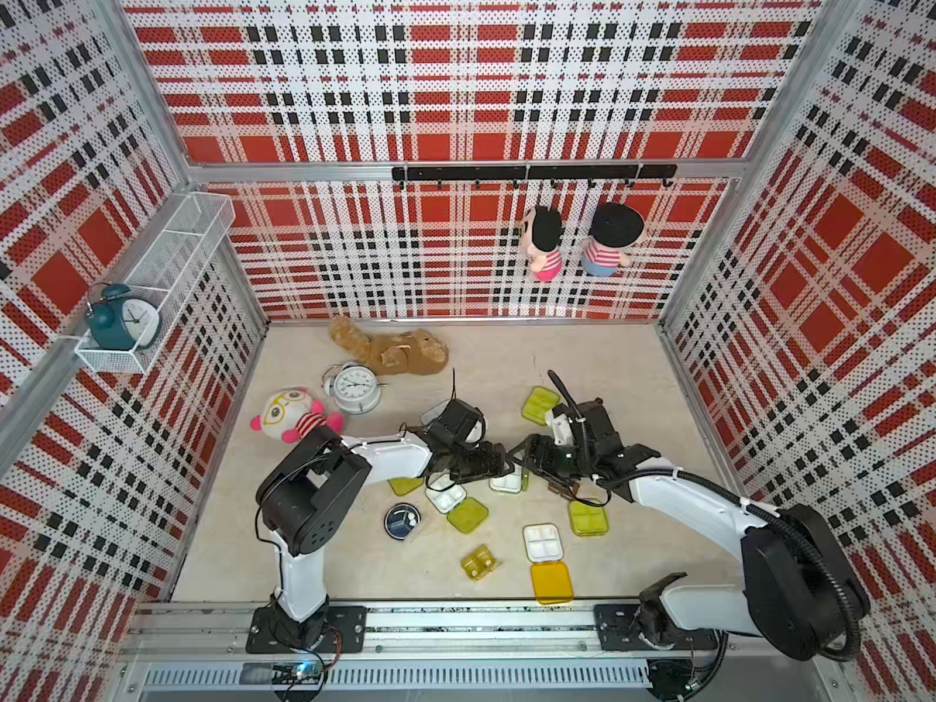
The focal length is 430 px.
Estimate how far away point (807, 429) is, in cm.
80.0
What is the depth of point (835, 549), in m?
0.442
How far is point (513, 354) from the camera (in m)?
1.160
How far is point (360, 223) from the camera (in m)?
1.045
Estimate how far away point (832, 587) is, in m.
0.392
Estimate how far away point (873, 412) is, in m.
0.675
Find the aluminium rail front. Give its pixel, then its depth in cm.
(466, 633), 76.2 cm
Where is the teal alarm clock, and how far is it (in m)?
(137, 322), 0.660 m
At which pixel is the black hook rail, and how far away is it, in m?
(629, 172), 0.899 m
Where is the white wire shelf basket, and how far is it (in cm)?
(167, 274), 81.0 cm
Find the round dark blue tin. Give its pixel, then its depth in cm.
(402, 521), 86.8 cm
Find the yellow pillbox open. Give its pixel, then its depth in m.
(545, 550), 0.835 m
